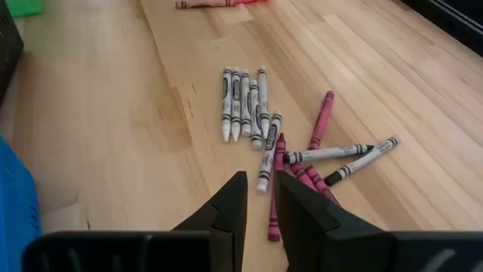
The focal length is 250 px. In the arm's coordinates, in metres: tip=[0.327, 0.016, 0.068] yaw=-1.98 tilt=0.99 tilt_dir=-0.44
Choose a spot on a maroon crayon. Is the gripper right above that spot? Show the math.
Maroon crayon: at (321, 182)
Where the gripper would land: (249, 230)
Gap right in the image ≈ 0.056 m
Gap up in the image ≈ 0.035 m
Image right, in the arm's axes = (cos(yaw), sin(yaw)) = (cos(-1.98), sin(-1.98)) = (-0.398, -0.917)
Image up, in the arm's axes = (-sin(yaw), cos(yaw)) = (0.917, -0.398)
Move = gap right × image right + gap up × image up = 0.056 × (-0.398, -0.917) + 0.035 × (0.917, -0.398) = (0.010, -0.065) m
Goal = tip + move = (0.327, 0.016) + (0.010, -0.065) = (0.337, -0.049) m
Distance to move = √(0.010² + (-0.065)²) = 0.066 m
Lined up (within 0.02 m)? 0.066 ≥ 0.02, so no
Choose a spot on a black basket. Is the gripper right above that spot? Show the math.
Black basket: at (13, 52)
Where the gripper would land: (249, 230)
Gap right in the image ≈ -0.233 m
Gap up in the image ≈ 0.160 m
Image right, in the arm's axes = (cos(yaw), sin(yaw)) = (cos(-1.98), sin(-1.98)) = (-0.398, -0.917)
Image up, in the arm's axes = (-sin(yaw), cos(yaw)) = (0.917, -0.398)
Move = gap right × image right + gap up × image up = -0.233 × (-0.398, -0.917) + 0.160 × (0.917, -0.398) = (0.239, 0.150) m
Goal = tip + move = (0.327, 0.016) + (0.239, 0.150) = (0.566, 0.166) m
Distance to move = √(0.239² + 0.150²) = 0.282 m
Lined up (within 0.02 m)? 0.282 ≥ 0.02, so no
